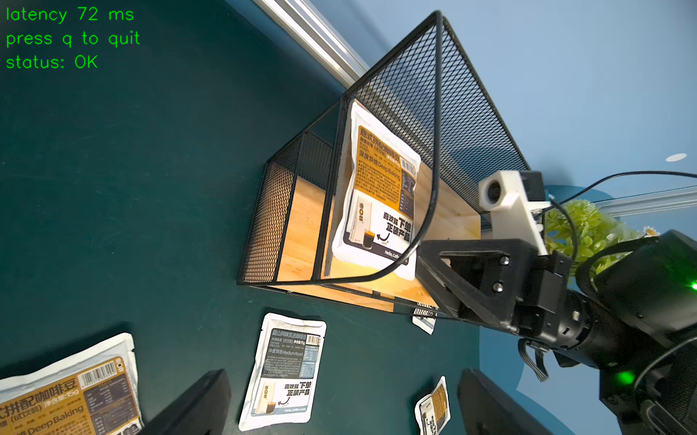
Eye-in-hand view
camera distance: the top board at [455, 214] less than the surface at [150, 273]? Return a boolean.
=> false
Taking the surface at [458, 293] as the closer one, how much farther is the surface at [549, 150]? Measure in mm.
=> 330 mm
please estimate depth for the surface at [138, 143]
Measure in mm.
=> 242 mm
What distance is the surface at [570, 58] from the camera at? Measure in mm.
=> 348 mm
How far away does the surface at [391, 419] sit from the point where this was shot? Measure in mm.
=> 443 mm
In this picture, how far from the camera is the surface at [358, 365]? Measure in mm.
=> 403 mm
